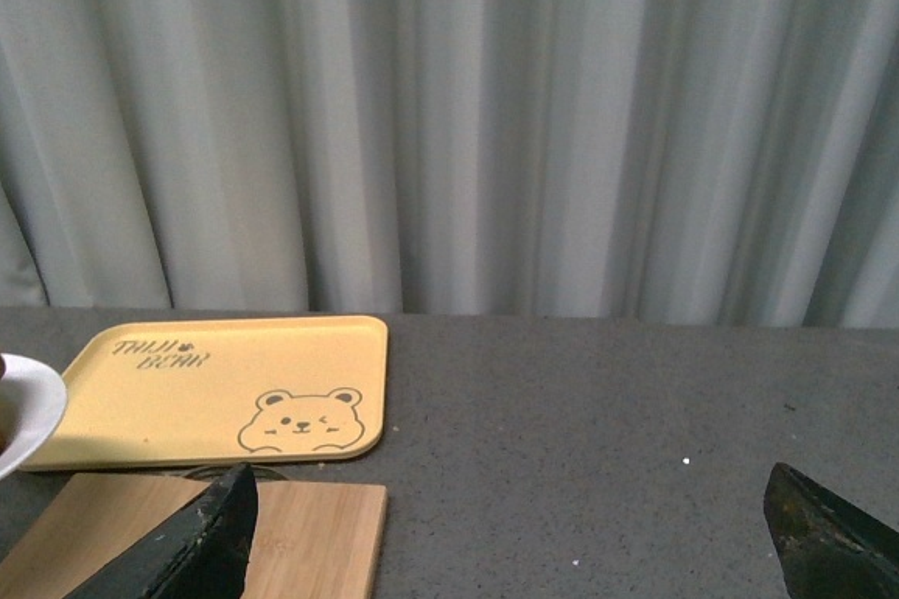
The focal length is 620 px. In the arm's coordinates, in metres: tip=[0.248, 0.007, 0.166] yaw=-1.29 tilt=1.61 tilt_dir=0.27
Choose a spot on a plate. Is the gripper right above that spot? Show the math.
Plate: at (27, 403)
Where the gripper would land: below the image
Offset right in the image ~ -0.277 m
Offset up in the image ~ 0.246 m
Image right, in the arm's axes = (cos(yaw), sin(yaw)) = (cos(-1.29), sin(-1.29)) = (0.277, -0.961)
Image up, in the arm's axes = (-sin(yaw), cos(yaw)) = (0.961, 0.277)
Move = offset right * image right + offset up * image up = -0.277 * (0.277, -0.961) + 0.246 * (0.961, 0.277) = (0.160, 0.334) m
Target = tip + move = (0.248, 0.007) + (0.160, 0.334) = (0.408, 0.341) m
Distance to move = sqrt(0.160**2 + 0.334**2) = 0.370 m
Lined up (within 0.02 m)? 0.370 >= 0.02, so no
